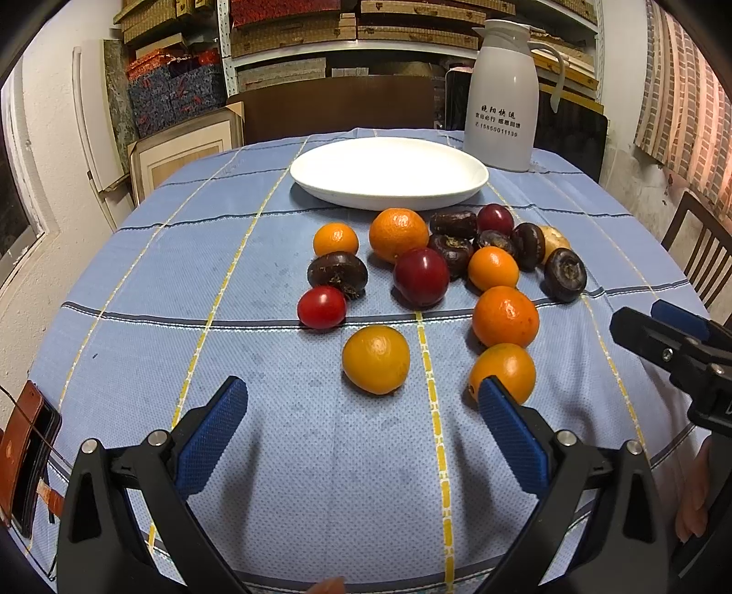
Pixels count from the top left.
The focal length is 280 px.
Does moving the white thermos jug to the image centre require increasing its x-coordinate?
no
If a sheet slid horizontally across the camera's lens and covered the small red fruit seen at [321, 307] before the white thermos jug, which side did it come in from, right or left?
left
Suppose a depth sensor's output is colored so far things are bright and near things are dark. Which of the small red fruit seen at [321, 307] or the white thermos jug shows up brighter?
the white thermos jug
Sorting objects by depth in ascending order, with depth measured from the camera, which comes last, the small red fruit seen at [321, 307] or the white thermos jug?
the white thermos jug
